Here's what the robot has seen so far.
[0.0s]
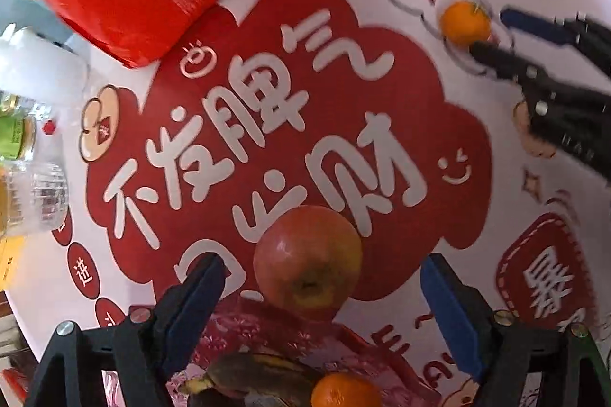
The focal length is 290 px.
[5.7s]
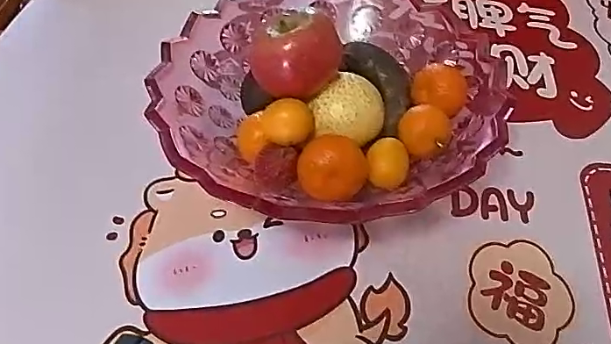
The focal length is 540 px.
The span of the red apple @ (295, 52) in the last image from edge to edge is 6.4 cm.
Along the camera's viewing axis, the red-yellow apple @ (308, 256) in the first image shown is 15.1 cm out.
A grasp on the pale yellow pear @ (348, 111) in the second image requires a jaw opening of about 5.3 cm.
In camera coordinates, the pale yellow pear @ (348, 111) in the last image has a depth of 36.8 cm.
